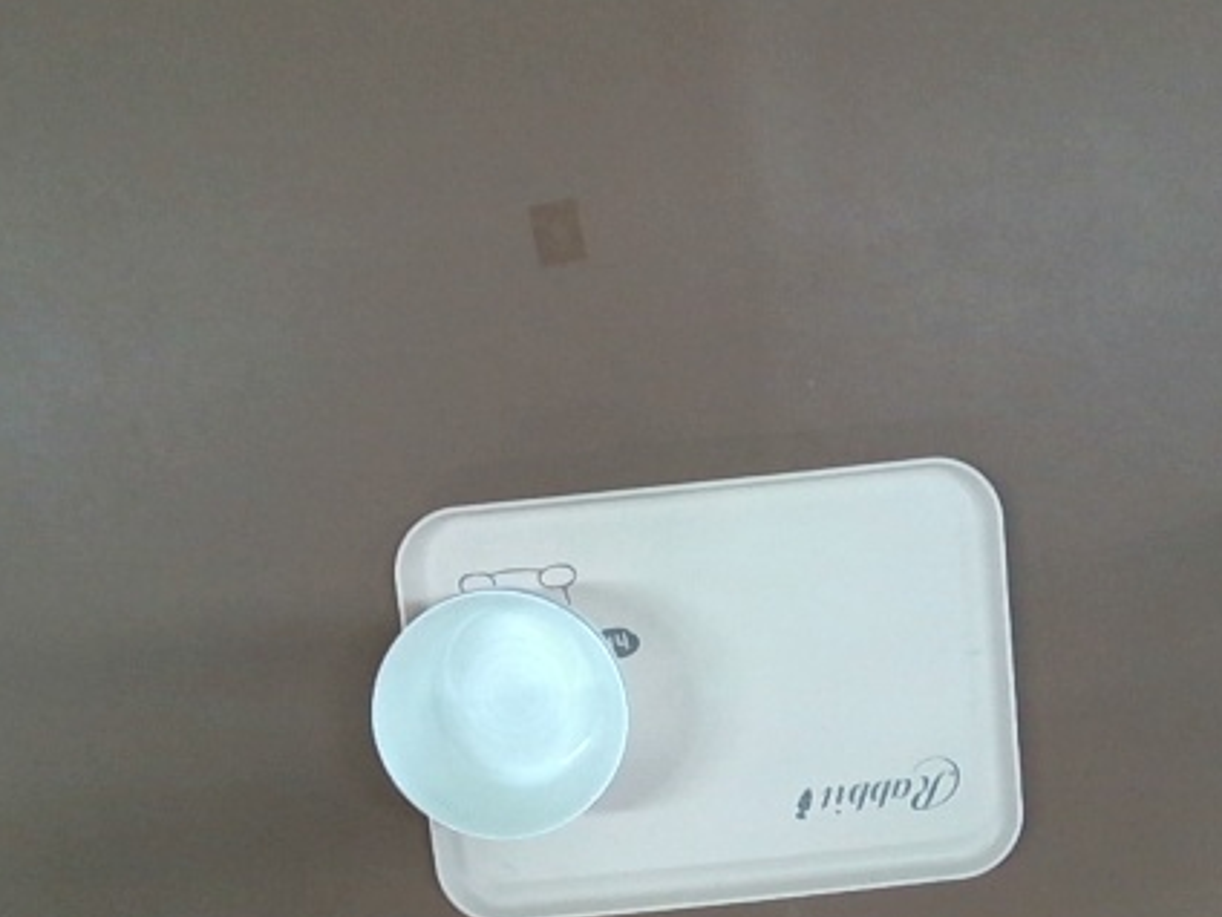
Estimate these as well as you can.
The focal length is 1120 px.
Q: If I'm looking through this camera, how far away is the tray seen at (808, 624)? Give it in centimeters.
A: Roughly 57.0 cm.
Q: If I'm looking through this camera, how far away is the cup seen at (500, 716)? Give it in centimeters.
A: Roughly 56.0 cm.
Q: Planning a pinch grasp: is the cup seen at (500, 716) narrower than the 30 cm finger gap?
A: Yes.
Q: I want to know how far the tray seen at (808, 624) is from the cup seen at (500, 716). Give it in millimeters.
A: Roughly 162 mm.
